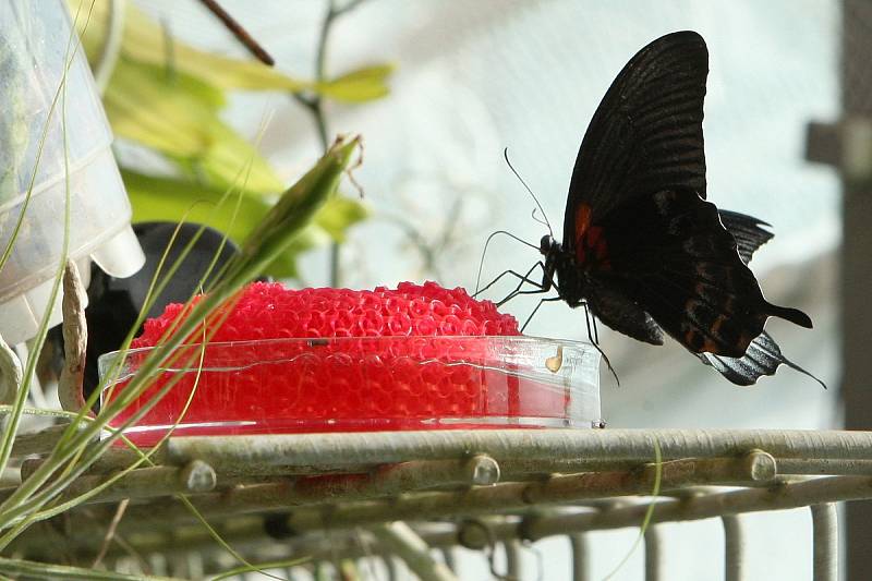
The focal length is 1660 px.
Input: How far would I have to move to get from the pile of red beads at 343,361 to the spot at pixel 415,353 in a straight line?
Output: 1.4 cm.
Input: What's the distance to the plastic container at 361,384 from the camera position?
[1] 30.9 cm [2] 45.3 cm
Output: 1
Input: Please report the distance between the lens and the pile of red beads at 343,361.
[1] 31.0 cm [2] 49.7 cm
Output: 1
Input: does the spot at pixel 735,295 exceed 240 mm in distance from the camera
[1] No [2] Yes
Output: 2
